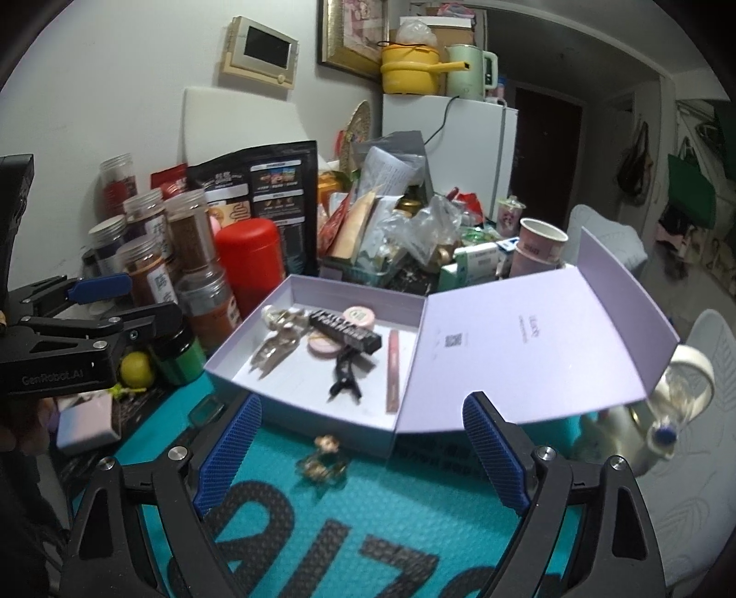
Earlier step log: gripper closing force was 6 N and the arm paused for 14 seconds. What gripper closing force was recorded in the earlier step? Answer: 6 N
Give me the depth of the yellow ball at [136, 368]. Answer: approx. 293 mm
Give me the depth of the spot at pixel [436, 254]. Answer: approx. 557 mm
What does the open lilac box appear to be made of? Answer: It appears to be made of stiff cardboard.
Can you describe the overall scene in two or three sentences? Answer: An open lilac box holding several small items sits on a teal surface with large dark lettering, with a pair of black and blue gripper jaws in front of it. Jars, bags and cups crowd the area behind the box. A white fridge with a yellow pot on top and a dark doorway are visible in the background.
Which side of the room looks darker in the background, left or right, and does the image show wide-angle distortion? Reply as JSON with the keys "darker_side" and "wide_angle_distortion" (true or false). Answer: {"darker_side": "right", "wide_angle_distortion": true}
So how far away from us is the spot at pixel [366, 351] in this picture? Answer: approx. 345 mm
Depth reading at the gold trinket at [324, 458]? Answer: approx. 254 mm
